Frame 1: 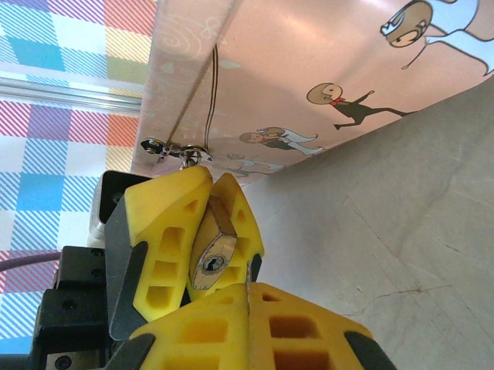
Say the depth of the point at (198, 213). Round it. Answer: Looks like 12 cm.
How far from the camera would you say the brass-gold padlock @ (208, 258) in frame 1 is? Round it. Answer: Approximately 11 cm.
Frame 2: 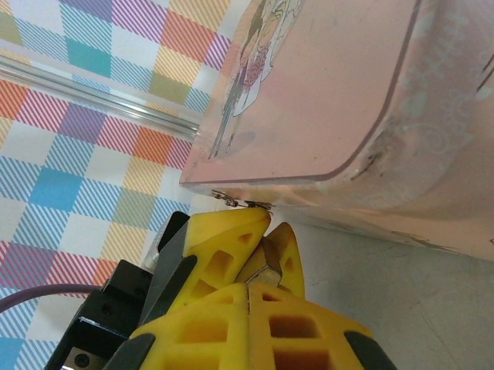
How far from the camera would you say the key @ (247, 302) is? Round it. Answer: The depth is 8 cm.
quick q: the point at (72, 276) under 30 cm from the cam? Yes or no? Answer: No.
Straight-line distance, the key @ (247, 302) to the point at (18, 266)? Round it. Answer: The distance is about 73 cm.
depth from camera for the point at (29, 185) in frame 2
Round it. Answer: 66 cm or so.
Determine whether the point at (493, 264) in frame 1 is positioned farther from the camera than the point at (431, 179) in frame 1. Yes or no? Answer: No.
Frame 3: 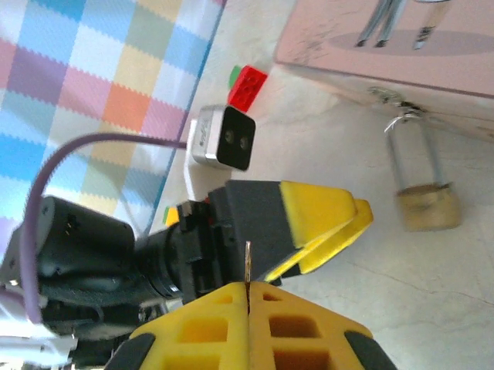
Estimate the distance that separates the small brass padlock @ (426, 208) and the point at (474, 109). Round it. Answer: Looks like 8 cm.
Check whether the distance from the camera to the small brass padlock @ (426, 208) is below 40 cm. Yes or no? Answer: Yes.
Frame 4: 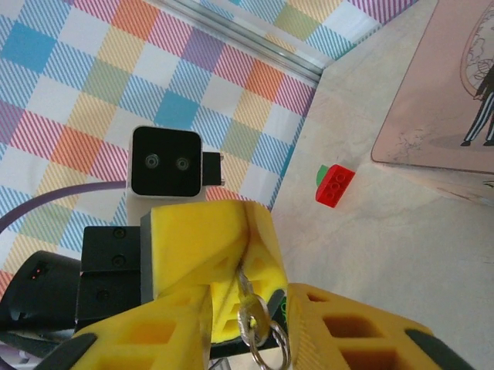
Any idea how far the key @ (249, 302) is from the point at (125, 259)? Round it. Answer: 8 cm
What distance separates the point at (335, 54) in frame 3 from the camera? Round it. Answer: Approximately 19 cm.
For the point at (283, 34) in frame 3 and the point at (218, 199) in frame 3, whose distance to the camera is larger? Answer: The point at (283, 34) in frame 3.
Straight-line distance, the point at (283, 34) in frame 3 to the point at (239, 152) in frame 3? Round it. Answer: I'd say 11 cm.
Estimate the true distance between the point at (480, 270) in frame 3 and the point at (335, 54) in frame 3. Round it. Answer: My estimate is 15 cm.
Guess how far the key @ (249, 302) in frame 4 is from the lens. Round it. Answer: I'd estimate 10 cm.
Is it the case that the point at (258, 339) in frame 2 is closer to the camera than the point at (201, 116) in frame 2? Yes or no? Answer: Yes.
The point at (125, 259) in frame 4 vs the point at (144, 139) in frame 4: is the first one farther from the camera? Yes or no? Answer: No.
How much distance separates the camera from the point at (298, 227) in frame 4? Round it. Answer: Approximately 56 cm.
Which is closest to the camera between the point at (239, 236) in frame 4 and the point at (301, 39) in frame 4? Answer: The point at (239, 236) in frame 4, it seems.
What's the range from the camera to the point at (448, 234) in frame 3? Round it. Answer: It's roughly 19 cm from the lens.
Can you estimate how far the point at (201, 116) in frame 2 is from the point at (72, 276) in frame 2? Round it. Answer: Around 48 cm, point to point.
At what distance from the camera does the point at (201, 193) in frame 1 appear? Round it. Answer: The depth is 12 cm.
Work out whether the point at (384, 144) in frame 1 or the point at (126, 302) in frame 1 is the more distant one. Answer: Probably the point at (384, 144) in frame 1.
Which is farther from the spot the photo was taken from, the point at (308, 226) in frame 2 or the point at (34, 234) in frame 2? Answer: The point at (34, 234) in frame 2 is deeper.
